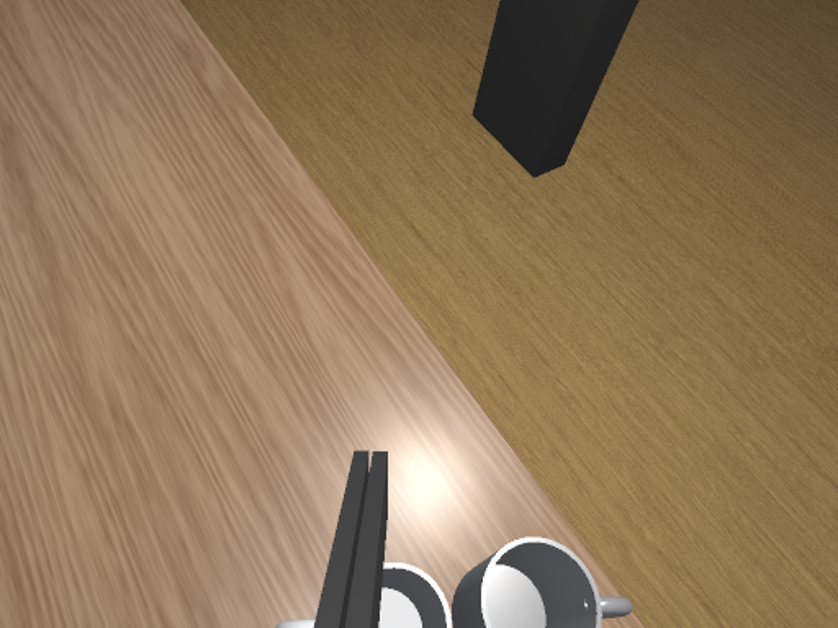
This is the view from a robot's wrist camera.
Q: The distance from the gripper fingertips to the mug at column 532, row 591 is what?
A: approximately 338 mm
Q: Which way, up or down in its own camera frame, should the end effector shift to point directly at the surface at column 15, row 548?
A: down
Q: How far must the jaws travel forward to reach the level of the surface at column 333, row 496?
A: approximately 269 mm
